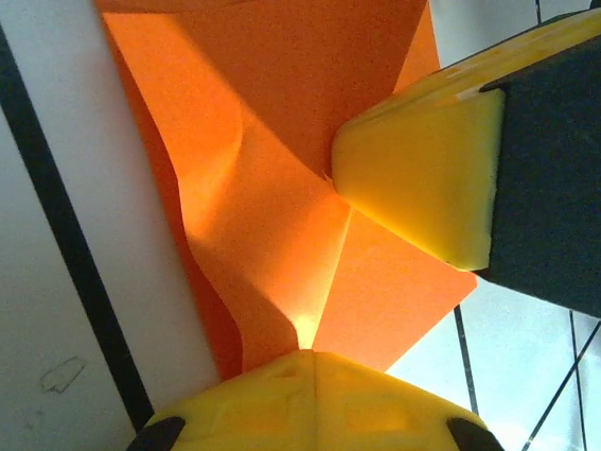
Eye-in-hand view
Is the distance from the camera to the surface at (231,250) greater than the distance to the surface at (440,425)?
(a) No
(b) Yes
b
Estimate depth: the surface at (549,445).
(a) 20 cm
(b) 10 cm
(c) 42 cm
a
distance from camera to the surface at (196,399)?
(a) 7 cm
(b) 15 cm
a
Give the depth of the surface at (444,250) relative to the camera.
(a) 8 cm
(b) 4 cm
a
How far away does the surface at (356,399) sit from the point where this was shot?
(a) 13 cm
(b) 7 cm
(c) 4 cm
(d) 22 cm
b
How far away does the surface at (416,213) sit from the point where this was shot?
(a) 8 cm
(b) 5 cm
a
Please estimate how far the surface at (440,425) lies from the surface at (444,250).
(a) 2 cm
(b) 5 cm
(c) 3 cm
c
